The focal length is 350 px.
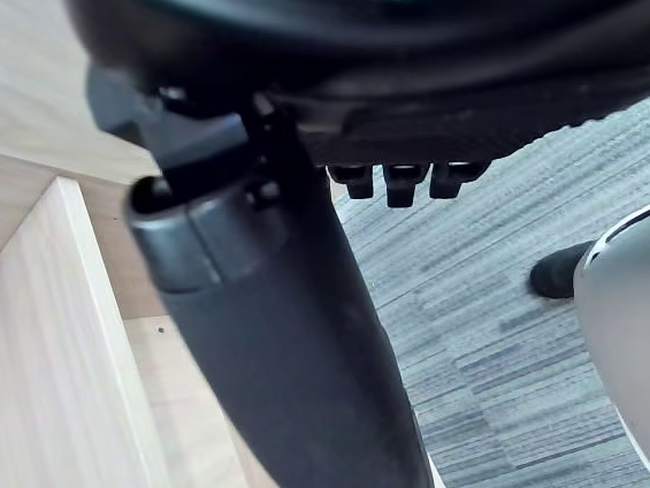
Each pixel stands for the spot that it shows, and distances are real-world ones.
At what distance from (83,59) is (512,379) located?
2.151ft

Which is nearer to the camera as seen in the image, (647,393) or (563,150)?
(647,393)

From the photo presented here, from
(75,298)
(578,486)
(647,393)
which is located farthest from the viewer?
(578,486)

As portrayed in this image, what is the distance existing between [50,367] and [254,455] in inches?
14.20

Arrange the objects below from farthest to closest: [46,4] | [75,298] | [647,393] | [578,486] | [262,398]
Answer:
[578,486] → [75,298] → [46,4] → [647,393] → [262,398]

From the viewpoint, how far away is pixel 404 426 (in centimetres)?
6.7

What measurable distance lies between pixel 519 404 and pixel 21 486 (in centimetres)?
63.6

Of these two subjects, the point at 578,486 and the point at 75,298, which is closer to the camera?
the point at 75,298

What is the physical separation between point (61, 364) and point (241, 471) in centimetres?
53.8

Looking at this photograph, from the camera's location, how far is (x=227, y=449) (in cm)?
71.5

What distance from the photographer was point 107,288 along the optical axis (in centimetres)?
31.4

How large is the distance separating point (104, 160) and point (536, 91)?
0.372 meters

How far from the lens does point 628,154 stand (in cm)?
48.8

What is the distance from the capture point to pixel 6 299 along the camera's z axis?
0.363m

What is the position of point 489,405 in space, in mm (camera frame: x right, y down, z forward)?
(273, 268, 555)

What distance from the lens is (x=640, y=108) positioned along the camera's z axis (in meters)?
0.485

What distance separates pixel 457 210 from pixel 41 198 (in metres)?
0.563

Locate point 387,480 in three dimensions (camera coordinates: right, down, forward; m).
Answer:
(0.012, 0.045, 0.064)

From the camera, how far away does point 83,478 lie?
28.6cm

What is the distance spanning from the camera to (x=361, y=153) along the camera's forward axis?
0.063m

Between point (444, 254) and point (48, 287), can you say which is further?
point (444, 254)

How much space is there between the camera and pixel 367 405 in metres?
0.060

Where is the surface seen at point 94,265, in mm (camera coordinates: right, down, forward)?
(-202, 19, 317)
